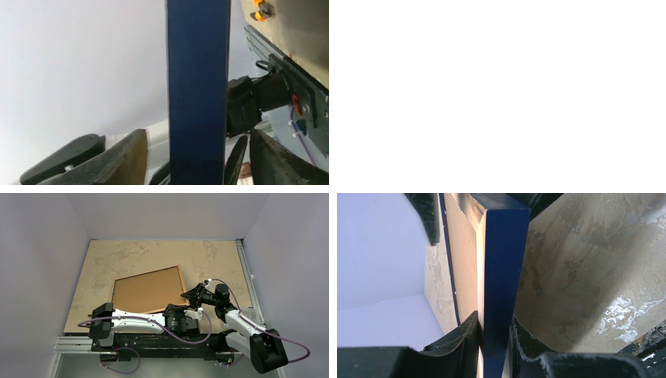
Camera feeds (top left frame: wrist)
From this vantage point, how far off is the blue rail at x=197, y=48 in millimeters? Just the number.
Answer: 97
